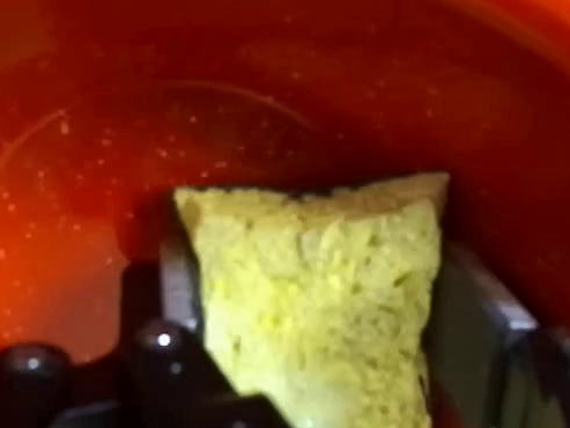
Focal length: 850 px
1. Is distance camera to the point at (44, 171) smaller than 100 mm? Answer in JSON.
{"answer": false}
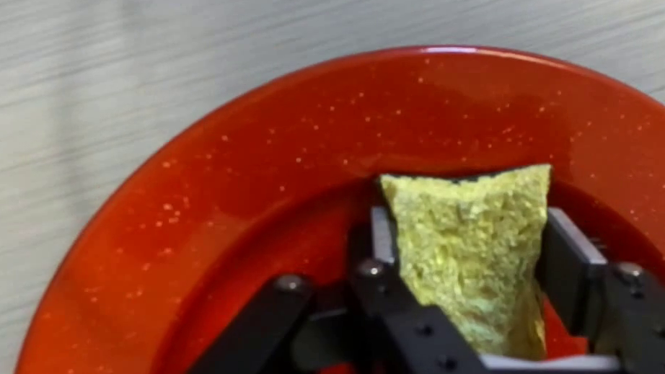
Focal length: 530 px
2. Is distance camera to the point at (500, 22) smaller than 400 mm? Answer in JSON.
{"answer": true}
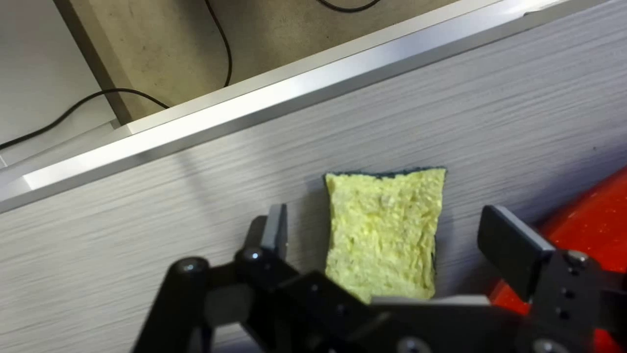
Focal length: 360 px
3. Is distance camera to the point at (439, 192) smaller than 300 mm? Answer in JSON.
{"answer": true}
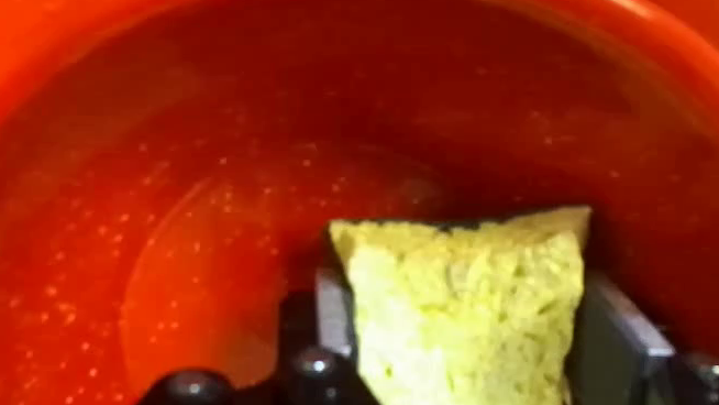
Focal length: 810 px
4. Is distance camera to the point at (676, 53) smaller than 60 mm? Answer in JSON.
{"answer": false}
